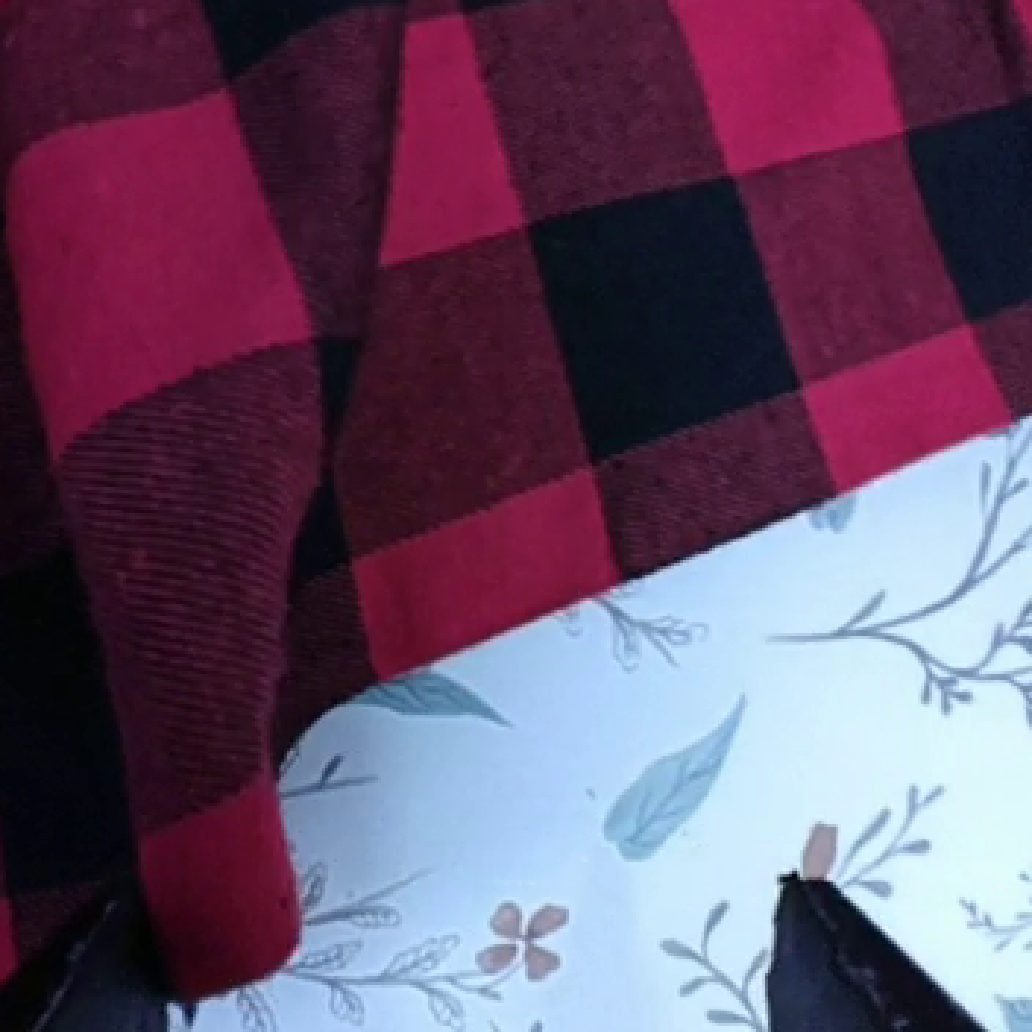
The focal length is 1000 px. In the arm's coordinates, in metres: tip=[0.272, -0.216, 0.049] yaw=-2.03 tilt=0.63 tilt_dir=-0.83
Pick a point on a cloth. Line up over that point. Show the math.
Cloth: at (159, 174)
Spot straight below the gripper: (388, 821)
Offset right in the image ≈ -0.032 m
Offset up in the image ≈ 0.081 m
Image right, in the arm's axes = (cos(yaw), sin(yaw)) = (cos(-2.03), sin(-2.03)) = (-0.443, -0.896)
Image up, in the arm's axes = (-sin(yaw), cos(yaw)) = (0.896, -0.443)
Move = offset right · image right + offset up · image up = -0.032 · (-0.443, -0.896) + 0.081 · (0.896, -0.443) = (0.087, -0.007) m
Goal = tip + move = (0.272, -0.216) + (0.087, -0.007) = (0.359, -0.223) m
Length of the move = √(0.087² + (-0.007)²) = 0.087 m
Already lined up (within 0.02 m)? 0.087 ≥ 0.02, so no
